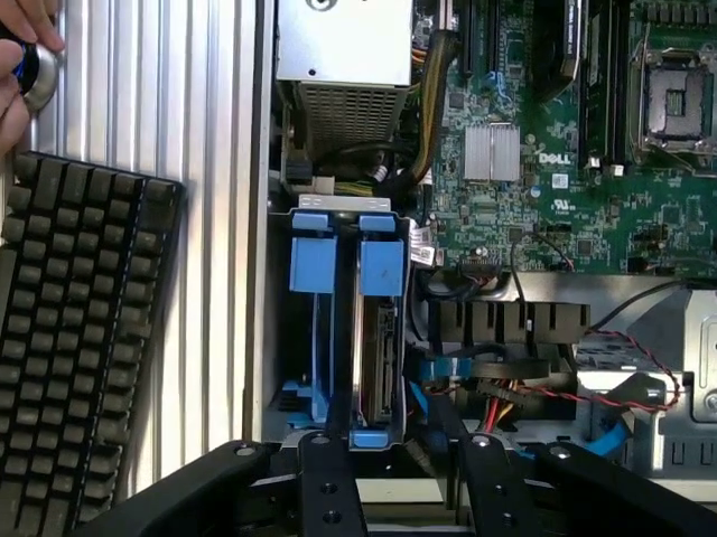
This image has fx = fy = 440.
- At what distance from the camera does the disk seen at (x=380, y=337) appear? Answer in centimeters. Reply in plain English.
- 22.2 centimetres from the camera.
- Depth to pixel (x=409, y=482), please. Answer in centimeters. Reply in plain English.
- 20.9 centimetres or so.
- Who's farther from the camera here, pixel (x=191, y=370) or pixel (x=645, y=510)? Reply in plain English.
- The more distant is pixel (x=191, y=370).
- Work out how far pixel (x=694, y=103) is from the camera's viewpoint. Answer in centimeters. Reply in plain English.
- The camera is 36.2 centimetres from pixel (x=694, y=103).
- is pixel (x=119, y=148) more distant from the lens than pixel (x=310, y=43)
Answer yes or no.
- yes
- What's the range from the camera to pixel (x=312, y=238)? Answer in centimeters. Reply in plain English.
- Somewhere near 21.4 centimetres.
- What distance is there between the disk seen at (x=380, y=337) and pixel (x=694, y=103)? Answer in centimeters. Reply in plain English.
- Roughly 34.9 centimetres in a straight line.
